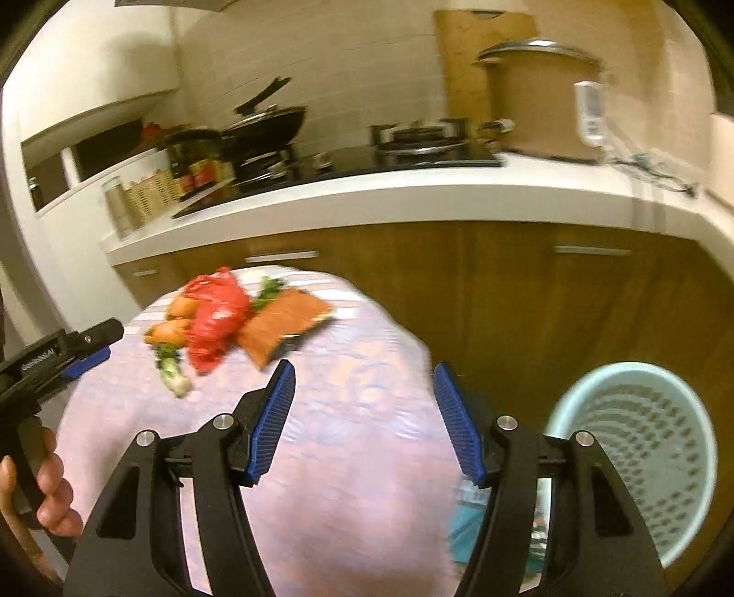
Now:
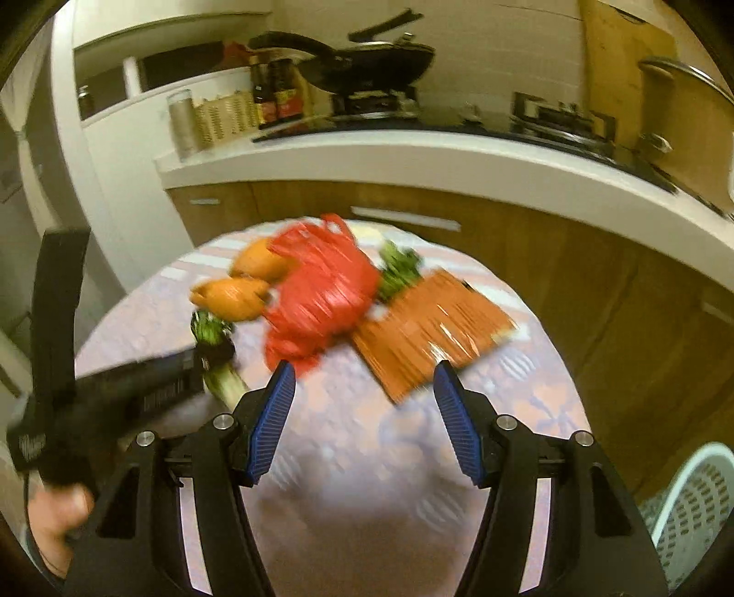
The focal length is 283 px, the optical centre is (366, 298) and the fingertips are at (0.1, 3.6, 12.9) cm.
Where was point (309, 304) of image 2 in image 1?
[206, 323]
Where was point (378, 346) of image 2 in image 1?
[249, 339]
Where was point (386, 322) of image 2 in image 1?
[252, 324]
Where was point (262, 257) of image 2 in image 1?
[182, 303]
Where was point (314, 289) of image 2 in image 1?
[208, 314]
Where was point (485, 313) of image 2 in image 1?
[312, 306]
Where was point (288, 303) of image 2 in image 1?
[196, 326]
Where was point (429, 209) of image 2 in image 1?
[296, 246]
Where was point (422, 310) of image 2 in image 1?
[273, 313]
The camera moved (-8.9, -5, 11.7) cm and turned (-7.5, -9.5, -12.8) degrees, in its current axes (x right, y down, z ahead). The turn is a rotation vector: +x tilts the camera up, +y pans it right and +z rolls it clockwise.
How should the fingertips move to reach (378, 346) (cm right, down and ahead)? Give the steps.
In image 1: (249, 339)
Lens distortion: too large to triangulate
Estimated depth ≈ 18.5 cm
Right of the camera = (x − centre x) × depth ÷ focal length = (378 − 366) × 18.5 ÷ 283 = 0.8 cm
Down from the camera = (y − centre y) × depth ÷ focal length = (346 − 298) × 18.5 ÷ 283 = 3.1 cm
Offset = (right, down, depth) − fingertips = (0.8, 3.1, 18.5) − (0.1, 3.6, 12.9) = (0.7, -0.5, 5.6) cm
If I closed now, would that point be between the fingertips? no
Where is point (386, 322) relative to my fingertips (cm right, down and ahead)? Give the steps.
In image 1: (252, 324)
Lens distortion: too large to triangulate
Estimated depth ≈ 18.8 cm
Right of the camera = (x − centre x) × depth ÷ focal length = (386 − 366) × 18.8 ÷ 283 = 1.3 cm
Down from the camera = (y − centre y) × depth ÷ focal length = (322 − 298) × 18.8 ÷ 283 = 1.6 cm
Offset = (right, down, depth) − fingertips = (1.3, 1.6, 18.8) − (0.1, 3.6, 12.9) = (1.2, -2.0, 5.9) cm
If I closed now, would that point be between the fingertips? no
